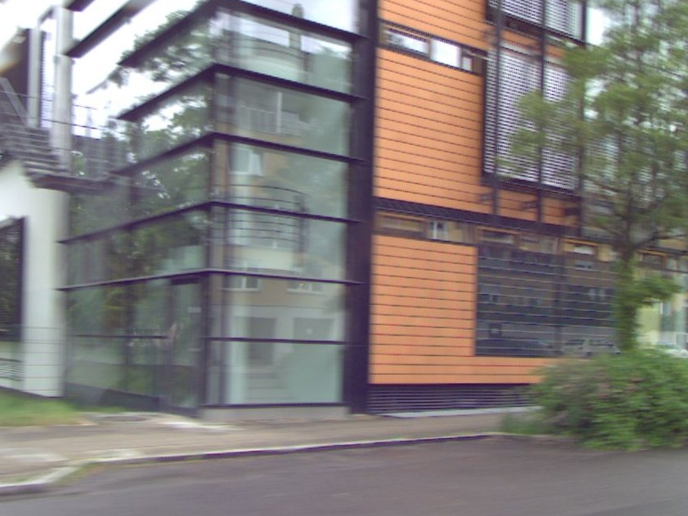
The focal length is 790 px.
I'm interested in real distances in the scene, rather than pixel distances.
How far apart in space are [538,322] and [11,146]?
40.0ft

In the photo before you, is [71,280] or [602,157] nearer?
[602,157]

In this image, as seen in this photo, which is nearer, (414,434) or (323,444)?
(323,444)

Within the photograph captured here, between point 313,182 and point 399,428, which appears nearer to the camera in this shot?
point 399,428

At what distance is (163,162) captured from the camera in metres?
15.8

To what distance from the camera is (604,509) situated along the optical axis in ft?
24.8

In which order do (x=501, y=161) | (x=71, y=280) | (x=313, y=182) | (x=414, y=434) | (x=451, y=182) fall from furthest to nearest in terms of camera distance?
(x=71, y=280)
(x=451, y=182)
(x=313, y=182)
(x=501, y=161)
(x=414, y=434)

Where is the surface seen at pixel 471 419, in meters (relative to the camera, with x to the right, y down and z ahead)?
(2.16, 2.71, 14.14)

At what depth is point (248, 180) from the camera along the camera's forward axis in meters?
17.0

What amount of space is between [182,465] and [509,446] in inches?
195

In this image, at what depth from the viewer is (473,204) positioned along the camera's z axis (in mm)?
16767

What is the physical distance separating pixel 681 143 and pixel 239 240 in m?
7.07

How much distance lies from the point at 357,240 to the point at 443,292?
2.25 meters

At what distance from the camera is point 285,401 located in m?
13.4

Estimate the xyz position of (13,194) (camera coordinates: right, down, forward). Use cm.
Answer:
(-874, -167, 2010)

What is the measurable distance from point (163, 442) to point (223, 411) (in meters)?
2.59

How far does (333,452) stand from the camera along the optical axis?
10.6 metres

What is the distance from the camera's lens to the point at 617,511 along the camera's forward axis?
7.73m

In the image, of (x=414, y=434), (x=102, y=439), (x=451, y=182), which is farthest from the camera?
(x=451, y=182)

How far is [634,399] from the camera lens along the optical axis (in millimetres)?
12270

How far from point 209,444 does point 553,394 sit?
555cm

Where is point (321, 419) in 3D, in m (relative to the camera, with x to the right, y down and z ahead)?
(-0.40, 2.65, 13.59)

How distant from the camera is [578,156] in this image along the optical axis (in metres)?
12.6
